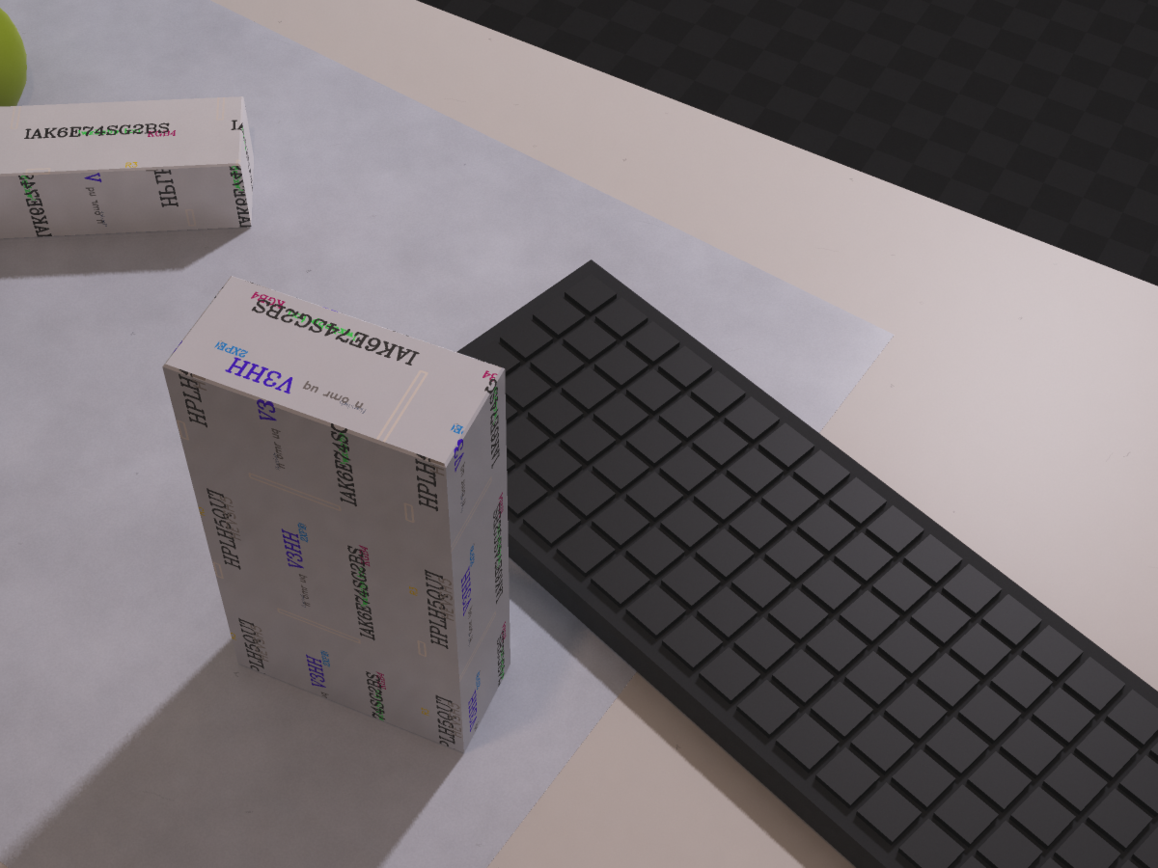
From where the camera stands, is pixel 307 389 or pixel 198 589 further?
pixel 198 589

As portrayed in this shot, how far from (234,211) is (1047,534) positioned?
0.38 meters

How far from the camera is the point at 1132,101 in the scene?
207.1 centimetres

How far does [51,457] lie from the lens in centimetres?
72.0

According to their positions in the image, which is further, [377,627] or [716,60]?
[716,60]

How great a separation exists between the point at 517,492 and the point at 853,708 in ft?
0.51

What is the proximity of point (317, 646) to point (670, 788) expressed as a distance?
0.14 metres

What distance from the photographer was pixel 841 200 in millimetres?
823

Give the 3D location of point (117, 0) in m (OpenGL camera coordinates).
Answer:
(-0.238, 0.223, -0.903)

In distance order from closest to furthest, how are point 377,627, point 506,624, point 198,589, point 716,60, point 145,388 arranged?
point 377,627 → point 506,624 → point 198,589 → point 145,388 → point 716,60

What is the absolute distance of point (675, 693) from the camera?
25.46 inches

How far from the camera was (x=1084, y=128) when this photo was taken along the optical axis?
2.04 m

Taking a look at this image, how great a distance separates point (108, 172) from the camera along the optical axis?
2.524 feet

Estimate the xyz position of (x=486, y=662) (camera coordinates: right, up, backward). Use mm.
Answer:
(-33, -82, -627)

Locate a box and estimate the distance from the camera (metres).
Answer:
(350, 505), 0.541 metres

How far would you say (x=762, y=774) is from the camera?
62.9cm

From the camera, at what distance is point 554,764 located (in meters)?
0.64

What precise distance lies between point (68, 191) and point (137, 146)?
1.42 inches
